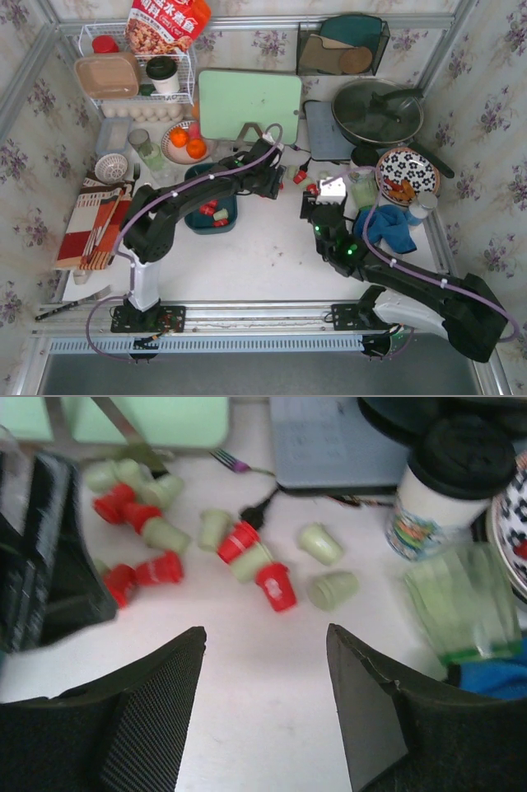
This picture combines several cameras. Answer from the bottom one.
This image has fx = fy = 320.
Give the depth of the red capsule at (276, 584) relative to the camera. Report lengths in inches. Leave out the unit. 12.3
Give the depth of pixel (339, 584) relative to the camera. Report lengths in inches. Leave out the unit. 12.3
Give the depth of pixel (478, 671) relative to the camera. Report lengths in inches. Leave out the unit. 9.7
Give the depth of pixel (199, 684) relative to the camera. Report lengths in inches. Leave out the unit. 11.7
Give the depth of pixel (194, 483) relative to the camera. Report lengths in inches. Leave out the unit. 16.4
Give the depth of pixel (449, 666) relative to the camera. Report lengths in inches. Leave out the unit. 10.3
